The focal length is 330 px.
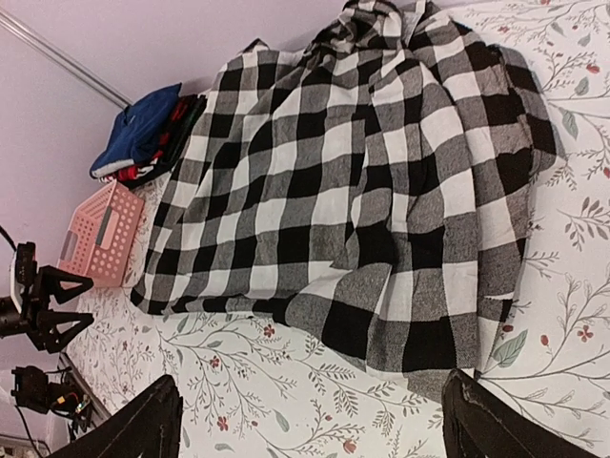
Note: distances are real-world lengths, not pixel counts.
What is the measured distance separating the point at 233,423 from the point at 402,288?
0.23m

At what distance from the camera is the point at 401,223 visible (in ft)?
0.88

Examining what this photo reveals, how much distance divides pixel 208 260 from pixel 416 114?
312 millimetres

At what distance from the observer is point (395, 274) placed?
0.811ft

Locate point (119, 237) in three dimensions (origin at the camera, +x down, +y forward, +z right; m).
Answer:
(0.020, 0.567, -0.368)

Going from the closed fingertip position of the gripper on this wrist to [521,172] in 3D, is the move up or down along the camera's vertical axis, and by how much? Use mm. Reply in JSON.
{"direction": "up", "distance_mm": 95}

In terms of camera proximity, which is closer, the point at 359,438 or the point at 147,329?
the point at 359,438

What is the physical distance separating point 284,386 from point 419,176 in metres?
0.24

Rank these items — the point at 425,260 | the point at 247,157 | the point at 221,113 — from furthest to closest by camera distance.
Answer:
the point at 221,113 → the point at 247,157 → the point at 425,260

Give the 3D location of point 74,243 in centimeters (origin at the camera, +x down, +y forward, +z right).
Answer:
(4.4, 70.1, -60.6)

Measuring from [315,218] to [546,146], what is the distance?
234 millimetres

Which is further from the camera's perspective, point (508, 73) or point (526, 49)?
point (526, 49)

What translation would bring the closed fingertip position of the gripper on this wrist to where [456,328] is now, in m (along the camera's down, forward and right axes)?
(0.018, 0.107, 0.102)

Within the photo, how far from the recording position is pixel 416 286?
0.23m

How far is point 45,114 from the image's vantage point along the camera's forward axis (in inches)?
25.17

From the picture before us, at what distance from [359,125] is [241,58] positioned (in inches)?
9.90

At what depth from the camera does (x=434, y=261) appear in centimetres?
23.4

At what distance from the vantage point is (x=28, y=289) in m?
0.31

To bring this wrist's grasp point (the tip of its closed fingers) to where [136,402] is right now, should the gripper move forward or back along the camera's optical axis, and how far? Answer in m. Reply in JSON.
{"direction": "back", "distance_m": 0.020}

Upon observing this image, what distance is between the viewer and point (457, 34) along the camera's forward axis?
318 millimetres

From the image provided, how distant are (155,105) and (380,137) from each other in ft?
1.67

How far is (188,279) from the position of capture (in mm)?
429

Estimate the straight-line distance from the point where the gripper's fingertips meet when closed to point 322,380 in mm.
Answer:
196

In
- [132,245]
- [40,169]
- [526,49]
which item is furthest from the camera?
[40,169]

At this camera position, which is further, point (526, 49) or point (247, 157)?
point (247, 157)

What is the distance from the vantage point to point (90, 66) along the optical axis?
0.68m

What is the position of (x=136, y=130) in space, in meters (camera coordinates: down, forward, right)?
(-0.196, 0.578, -0.345)
